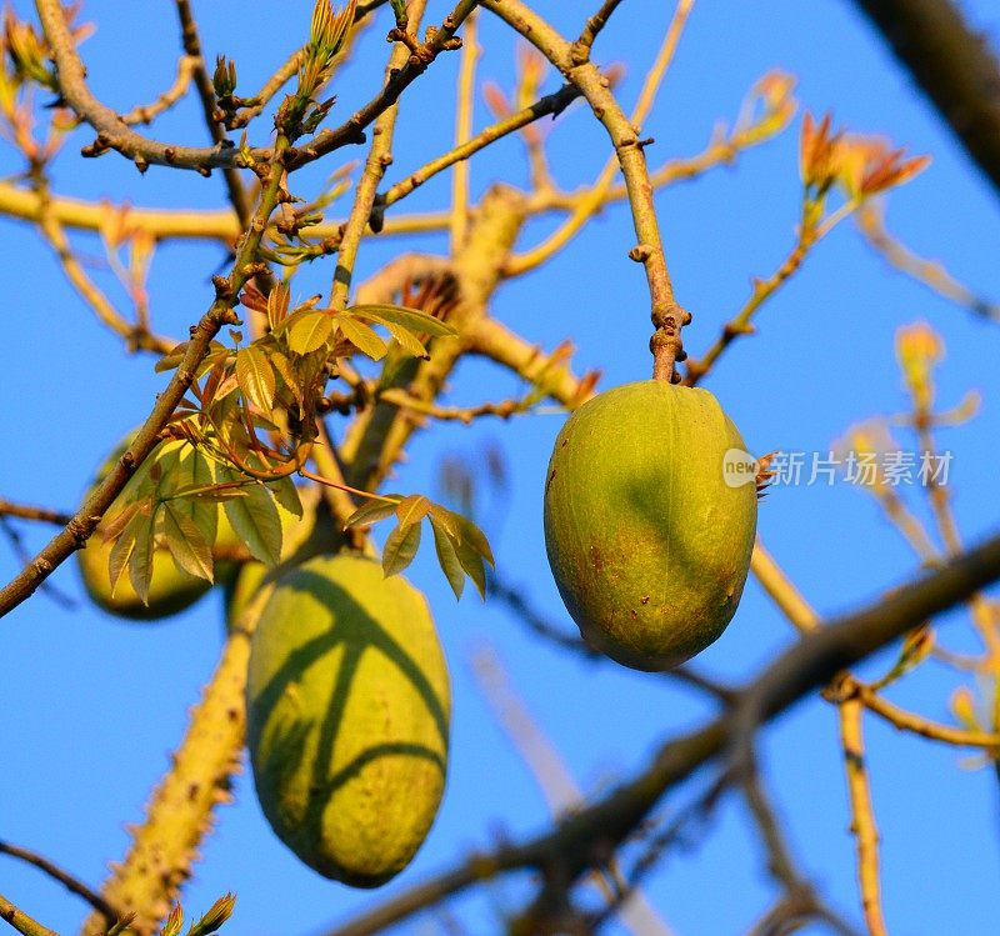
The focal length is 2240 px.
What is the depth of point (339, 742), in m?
0.969
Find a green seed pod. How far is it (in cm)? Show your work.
Pixel: (349, 719)
Endpoints: (339, 556), (356, 886)
Size in the image = √((356 − 339)² + (886 − 556)²) = 330 px
Physical size ≈ 14.5 cm
Depth = focal length × physical size ÷ size in the image = 2240 × 14.5 ÷ 330 = 98.4 cm
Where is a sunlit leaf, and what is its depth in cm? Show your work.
Pixel: (404, 318)
Endpoints: (351, 306), (458, 333)
Size in the image = √((458 − 351)² + (333 − 306)²) = 110 px
Physical size ≈ 3.9 cm
Depth = focal length × physical size ÷ size in the image = 2240 × 3.9 ÷ 110 = 79.4 cm
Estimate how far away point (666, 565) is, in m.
0.766
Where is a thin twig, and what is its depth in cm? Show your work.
Pixel: (584, 649)
Endpoints: (489, 591), (734, 701)
Size in the image = √((734 − 489)² + (701 − 591)²) = 269 px
Physical size ≈ 11.4 cm
Depth = focal length × physical size ÷ size in the image = 2240 × 11.4 ÷ 269 = 94.9 cm
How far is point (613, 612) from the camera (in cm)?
76.7
